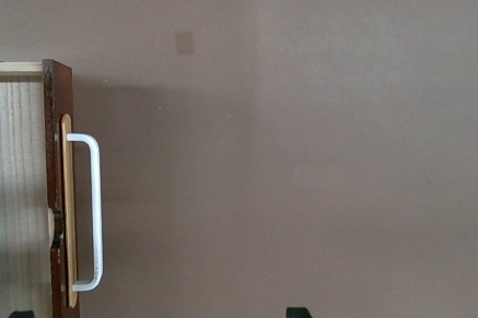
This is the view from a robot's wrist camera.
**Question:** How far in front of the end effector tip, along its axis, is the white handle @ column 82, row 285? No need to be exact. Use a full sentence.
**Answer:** Depth-wise, along the approach, the white handle @ column 82, row 285 lies in front of the fingers by 0.27 m.

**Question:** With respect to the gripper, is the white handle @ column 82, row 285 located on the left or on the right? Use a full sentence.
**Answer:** Horizontally, the white handle @ column 82, row 285 is offset from the gripper to the left.

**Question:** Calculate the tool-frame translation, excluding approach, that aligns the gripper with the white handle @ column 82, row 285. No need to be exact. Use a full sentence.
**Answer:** The alignment correction needed for the white handle @ column 82, row 285 in the gripper's own frame is 0.10 m to the left and 0.13 m down.

